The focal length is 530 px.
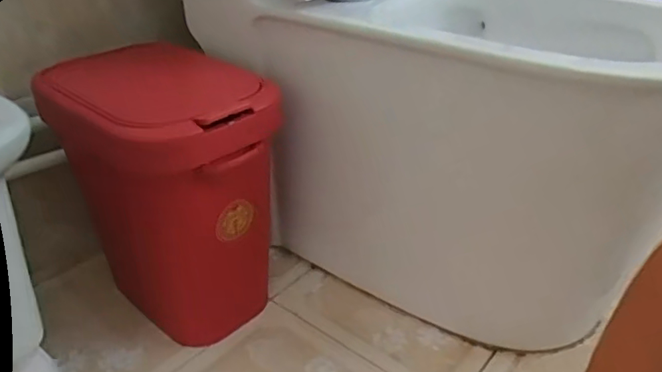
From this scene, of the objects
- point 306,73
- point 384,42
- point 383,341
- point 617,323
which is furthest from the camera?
point 383,341

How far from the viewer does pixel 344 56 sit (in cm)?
58.2

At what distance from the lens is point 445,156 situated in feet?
2.16

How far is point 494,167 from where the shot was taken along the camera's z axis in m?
0.67

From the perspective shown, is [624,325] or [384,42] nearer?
[624,325]

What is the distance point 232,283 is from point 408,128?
30.7 centimetres

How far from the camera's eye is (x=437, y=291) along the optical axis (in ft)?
2.55

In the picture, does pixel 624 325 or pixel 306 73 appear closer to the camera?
pixel 624 325

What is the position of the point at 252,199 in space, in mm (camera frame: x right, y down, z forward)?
(-95, 17, 642)

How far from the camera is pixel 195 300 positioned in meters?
0.69

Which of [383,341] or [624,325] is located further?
[383,341]

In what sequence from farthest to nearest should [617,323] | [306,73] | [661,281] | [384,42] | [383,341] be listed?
[383,341]
[306,73]
[384,42]
[617,323]
[661,281]

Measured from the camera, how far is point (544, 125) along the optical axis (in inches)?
24.56

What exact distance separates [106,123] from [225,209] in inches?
6.30

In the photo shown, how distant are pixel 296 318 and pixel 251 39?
395mm

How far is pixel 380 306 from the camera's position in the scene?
0.78 metres

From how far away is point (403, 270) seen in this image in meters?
0.77

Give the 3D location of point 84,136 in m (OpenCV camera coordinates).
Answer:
(-0.273, -0.055, 0.587)

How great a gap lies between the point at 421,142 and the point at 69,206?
1.757 ft

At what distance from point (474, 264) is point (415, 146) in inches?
8.66

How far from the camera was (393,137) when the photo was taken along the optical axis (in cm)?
63.0

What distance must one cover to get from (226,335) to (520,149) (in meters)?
0.46

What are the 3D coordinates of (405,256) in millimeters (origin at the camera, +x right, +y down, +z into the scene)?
(106, 100, 755)
